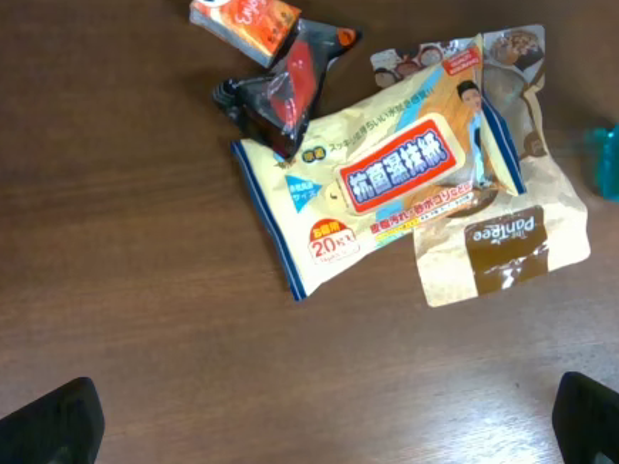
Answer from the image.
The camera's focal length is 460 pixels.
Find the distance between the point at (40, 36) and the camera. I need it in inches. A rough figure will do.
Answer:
roughly 15 inches
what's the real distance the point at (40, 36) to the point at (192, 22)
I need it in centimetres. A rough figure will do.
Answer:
roughly 12 centimetres
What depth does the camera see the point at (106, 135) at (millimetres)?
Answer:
roughly 371 millimetres
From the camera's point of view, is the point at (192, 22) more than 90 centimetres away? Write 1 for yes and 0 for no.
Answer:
0
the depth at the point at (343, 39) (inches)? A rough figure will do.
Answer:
roughly 15 inches
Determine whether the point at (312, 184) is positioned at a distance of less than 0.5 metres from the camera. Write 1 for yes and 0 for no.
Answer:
1
